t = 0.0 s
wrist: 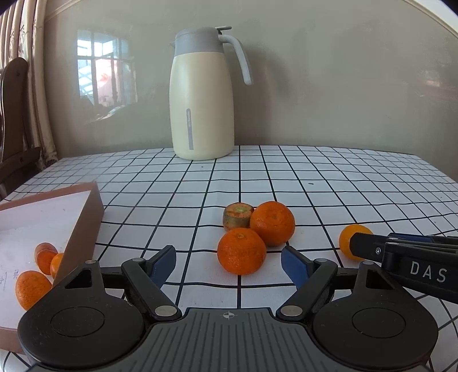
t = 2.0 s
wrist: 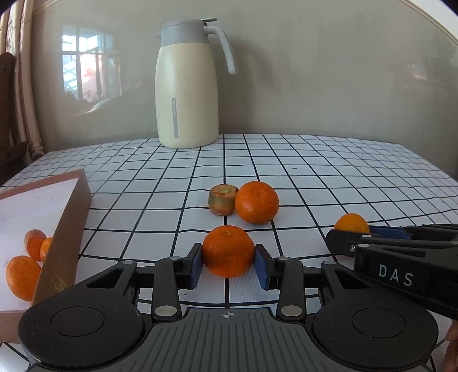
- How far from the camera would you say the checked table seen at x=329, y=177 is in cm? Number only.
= 30.1
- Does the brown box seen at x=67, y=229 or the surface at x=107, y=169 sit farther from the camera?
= surface at x=107, y=169
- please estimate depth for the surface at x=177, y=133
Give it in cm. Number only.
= 39.3
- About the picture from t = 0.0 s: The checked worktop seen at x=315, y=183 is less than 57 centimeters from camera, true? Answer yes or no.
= yes
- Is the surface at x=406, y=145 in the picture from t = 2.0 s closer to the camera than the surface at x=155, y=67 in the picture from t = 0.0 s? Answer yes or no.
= no
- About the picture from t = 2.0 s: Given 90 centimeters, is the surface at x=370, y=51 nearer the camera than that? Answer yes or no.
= yes
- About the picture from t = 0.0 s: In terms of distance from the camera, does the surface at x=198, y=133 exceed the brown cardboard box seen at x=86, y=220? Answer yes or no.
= yes
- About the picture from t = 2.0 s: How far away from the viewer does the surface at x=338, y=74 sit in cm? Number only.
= 45.3
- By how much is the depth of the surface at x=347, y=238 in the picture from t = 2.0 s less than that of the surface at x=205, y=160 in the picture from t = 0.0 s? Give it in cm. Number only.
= 27.9
